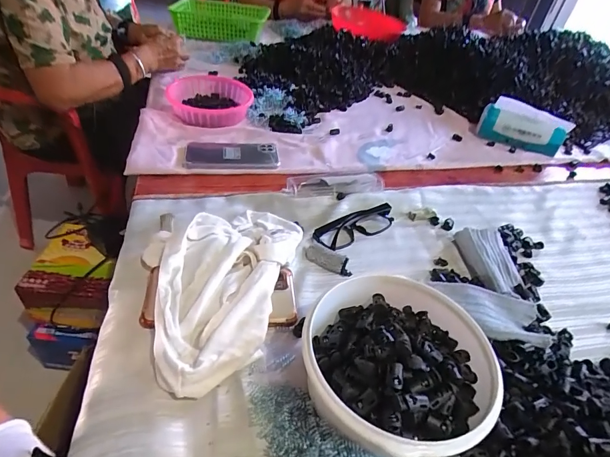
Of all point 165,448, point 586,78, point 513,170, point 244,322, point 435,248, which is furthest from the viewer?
point 586,78

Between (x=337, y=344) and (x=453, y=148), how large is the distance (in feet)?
1.981

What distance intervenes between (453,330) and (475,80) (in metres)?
0.787

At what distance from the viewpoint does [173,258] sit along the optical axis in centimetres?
42.0

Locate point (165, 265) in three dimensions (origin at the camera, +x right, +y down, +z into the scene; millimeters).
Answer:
(-159, 42, 416)

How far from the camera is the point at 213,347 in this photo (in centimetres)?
34.4

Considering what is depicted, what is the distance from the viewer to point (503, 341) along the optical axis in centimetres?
39.7

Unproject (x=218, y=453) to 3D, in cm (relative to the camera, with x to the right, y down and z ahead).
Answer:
(-7.3, 18.9, 31.0)

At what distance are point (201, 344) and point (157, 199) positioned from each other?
0.995 feet

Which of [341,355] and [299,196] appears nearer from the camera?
[341,355]

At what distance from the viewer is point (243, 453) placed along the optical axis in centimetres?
31.2

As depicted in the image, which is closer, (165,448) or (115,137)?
(165,448)

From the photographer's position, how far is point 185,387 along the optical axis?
0.325 m

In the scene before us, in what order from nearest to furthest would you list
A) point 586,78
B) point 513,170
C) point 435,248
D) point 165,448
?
point 165,448
point 435,248
point 513,170
point 586,78

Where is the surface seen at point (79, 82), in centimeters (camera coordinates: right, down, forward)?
(-58.8, -37.9, 94.4)

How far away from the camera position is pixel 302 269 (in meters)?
0.480

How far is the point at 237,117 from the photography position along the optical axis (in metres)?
0.826

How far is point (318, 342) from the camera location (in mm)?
357

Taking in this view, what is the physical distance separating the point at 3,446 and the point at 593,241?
0.738m

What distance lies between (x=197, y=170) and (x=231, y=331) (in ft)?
1.257

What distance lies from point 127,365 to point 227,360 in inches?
4.08

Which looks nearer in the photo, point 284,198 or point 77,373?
point 284,198

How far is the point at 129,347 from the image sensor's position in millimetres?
369
